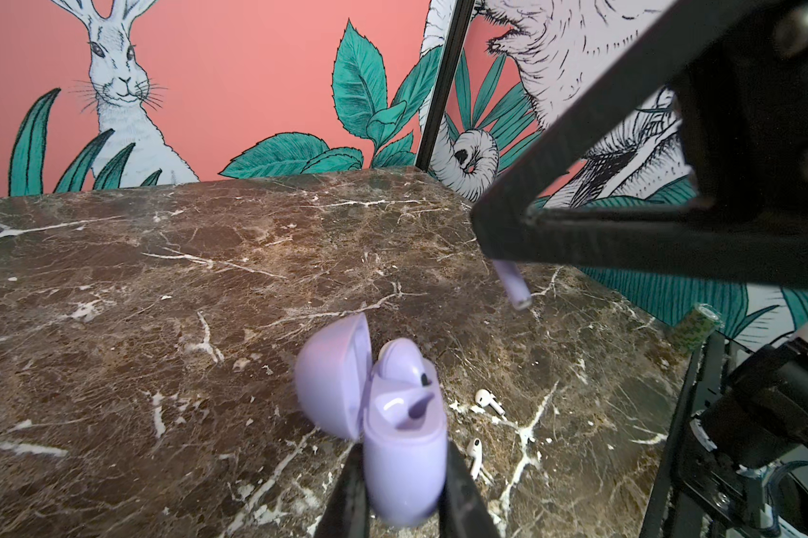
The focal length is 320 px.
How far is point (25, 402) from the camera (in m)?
0.245
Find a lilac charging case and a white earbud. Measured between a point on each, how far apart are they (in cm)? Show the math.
Lilac charging case: pixel (359, 397), depth ≈ 8.4 cm
White earbud: pixel (484, 397), depth ≈ 34.4 cm
Gap across the image ≈ 13.3 cm
Depth gap = 34.4 − 8.4 = 26.0 cm
Distance = √(gap across the image² + depth gap²) = √(13.3² + 26.0²) = 29.2 cm
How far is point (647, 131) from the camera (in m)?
0.599
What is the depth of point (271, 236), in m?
0.485
